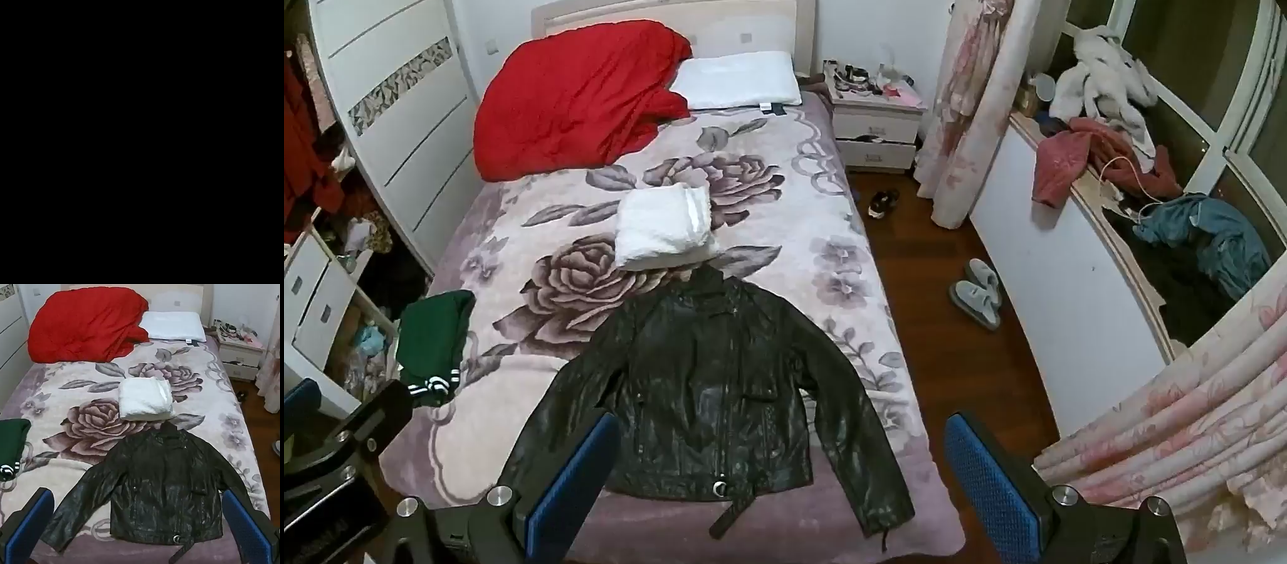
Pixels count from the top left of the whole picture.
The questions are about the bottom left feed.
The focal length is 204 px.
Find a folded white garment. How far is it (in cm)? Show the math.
Location: (145, 400)
Endpoints: (118, 400), (172, 398)
Size in pixels = √((172 - 118)² + (400 - 398)²) = 54 px
True size ≈ 27.8 cm
Depth = focal length · true size / size in pixels = 204 · 27.8 / 54 = 105.0 cm
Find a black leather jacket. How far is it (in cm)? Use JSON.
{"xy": [162, 488], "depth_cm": 77.9}
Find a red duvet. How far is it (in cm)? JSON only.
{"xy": [86, 323], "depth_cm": 136.5}
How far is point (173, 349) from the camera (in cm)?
153.3
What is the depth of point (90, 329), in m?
1.368
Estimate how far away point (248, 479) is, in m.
0.822
